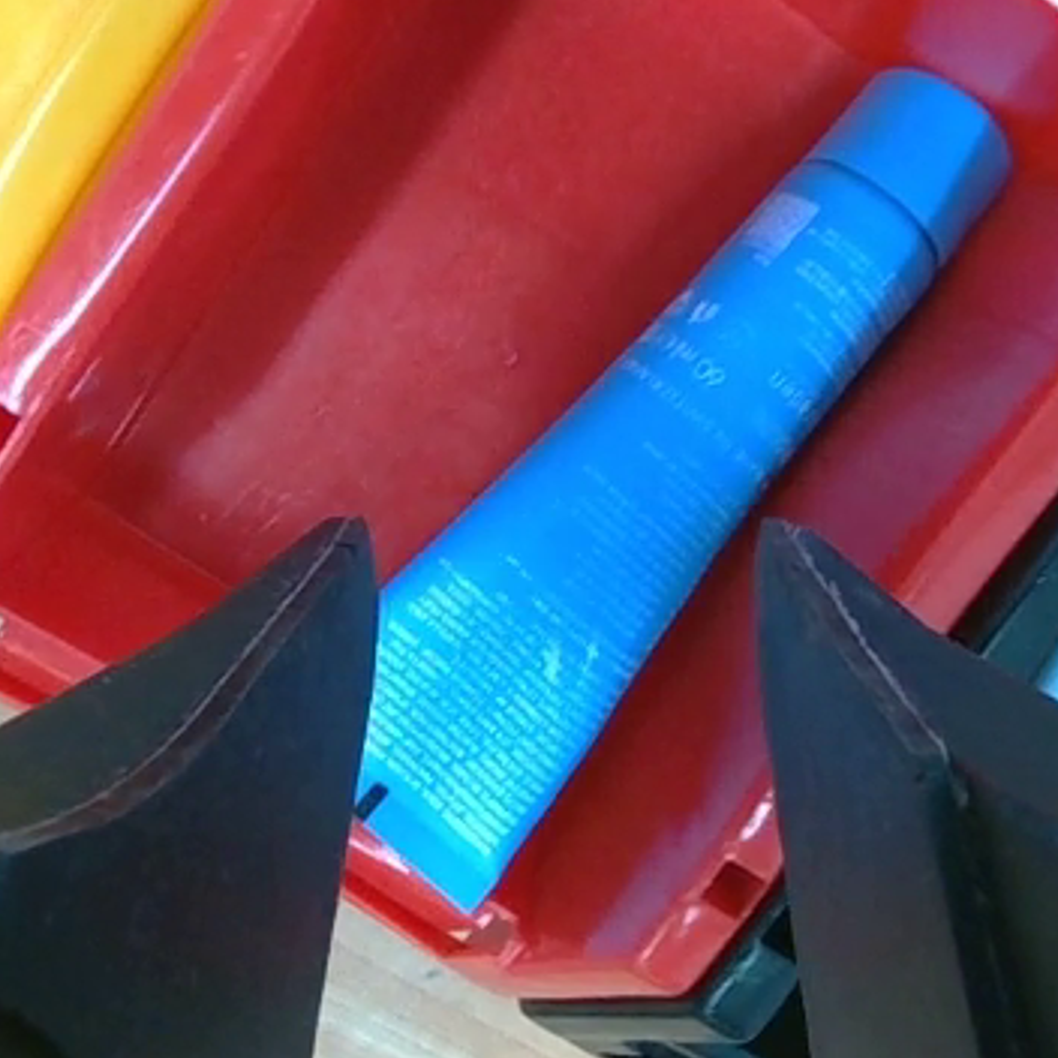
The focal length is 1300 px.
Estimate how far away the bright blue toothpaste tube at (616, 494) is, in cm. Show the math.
True span ~ 14.7 cm
Endpoints: (375, 827), (922, 73)
Apparent span = sqrt((922 - 375)**2 + (827 - 73)**2) = 932 px
Distance from the camera = focal length * true span / apparent span = 1300 * 14.7 / 932 = 20.5 cm
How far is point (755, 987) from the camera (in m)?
0.172
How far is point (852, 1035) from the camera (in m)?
0.099
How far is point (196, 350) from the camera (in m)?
0.227
